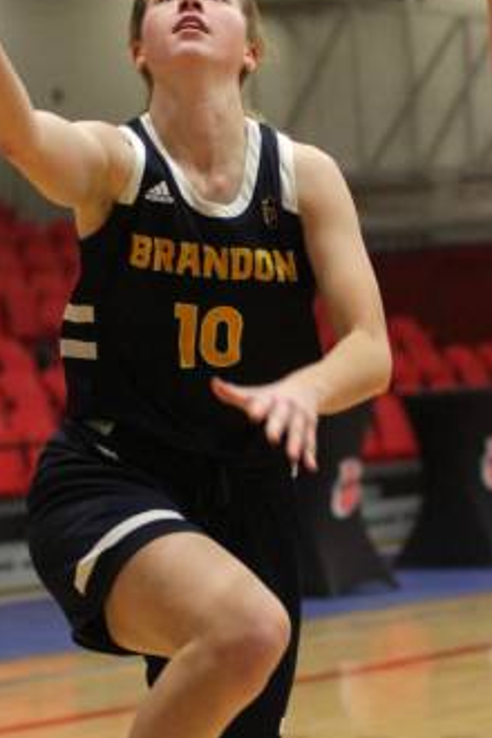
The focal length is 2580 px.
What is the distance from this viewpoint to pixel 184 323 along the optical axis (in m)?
4.39

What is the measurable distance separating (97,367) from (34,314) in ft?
46.4

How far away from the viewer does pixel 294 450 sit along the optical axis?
12.5 ft

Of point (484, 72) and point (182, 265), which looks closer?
point (182, 265)

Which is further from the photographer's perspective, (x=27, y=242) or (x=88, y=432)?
(x=27, y=242)

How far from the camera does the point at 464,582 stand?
1541 centimetres

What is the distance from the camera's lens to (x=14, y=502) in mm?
15238

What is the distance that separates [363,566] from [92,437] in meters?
10.7

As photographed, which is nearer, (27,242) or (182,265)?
(182,265)

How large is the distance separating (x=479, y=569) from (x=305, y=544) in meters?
1.82

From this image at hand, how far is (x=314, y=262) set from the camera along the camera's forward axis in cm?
453

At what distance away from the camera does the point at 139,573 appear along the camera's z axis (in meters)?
4.12

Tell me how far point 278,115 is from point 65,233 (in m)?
3.10

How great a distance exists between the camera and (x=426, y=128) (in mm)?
22869

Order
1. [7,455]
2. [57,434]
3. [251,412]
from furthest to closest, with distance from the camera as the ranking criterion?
1. [7,455]
2. [57,434]
3. [251,412]

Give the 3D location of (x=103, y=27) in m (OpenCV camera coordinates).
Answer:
(-1.35, -3.25, 24.58)

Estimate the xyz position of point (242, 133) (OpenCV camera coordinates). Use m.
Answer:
(-0.01, -0.42, 4.60)

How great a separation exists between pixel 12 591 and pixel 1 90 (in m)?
11.3

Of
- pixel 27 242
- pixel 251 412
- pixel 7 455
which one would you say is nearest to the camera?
pixel 251 412

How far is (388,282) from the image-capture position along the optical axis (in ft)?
75.8

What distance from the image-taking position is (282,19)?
23429 mm

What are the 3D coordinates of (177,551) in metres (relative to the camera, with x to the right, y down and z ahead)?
(-0.11, 0.29, 4.12)

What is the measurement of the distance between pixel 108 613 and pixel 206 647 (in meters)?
0.28
